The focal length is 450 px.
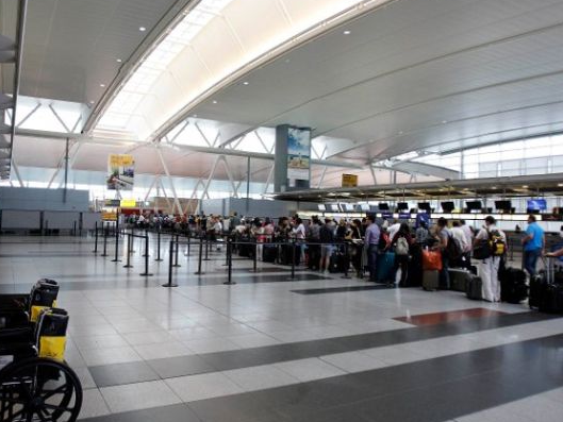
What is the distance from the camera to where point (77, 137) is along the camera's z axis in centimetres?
3389

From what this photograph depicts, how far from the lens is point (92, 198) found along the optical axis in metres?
51.7

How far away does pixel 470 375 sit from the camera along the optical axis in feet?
16.0

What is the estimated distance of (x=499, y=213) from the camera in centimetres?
1888

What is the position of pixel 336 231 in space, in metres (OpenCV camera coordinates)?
(1.97, 0.73, 16.41)

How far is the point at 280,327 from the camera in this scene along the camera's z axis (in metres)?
6.49

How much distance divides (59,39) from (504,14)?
1617 cm

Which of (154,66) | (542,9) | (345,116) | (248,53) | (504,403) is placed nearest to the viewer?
(504,403)

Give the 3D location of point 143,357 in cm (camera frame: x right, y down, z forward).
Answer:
(-153, 163, 484)

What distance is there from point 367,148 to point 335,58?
2440cm

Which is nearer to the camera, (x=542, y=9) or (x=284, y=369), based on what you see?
(x=284, y=369)

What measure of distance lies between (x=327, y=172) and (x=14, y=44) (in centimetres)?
5106

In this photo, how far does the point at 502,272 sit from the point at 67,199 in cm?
2951

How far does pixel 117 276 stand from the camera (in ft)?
34.9

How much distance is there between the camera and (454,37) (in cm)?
1760

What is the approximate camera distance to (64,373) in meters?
3.04

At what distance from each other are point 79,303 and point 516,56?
20.3 m

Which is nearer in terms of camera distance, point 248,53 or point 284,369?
point 284,369

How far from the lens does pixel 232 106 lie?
2731 centimetres

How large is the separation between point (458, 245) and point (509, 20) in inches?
383

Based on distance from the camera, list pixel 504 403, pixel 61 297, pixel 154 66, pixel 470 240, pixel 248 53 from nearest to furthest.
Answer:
pixel 504 403 → pixel 61 297 → pixel 470 240 → pixel 248 53 → pixel 154 66

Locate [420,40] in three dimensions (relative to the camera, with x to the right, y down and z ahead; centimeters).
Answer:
(534, -658, 1774)
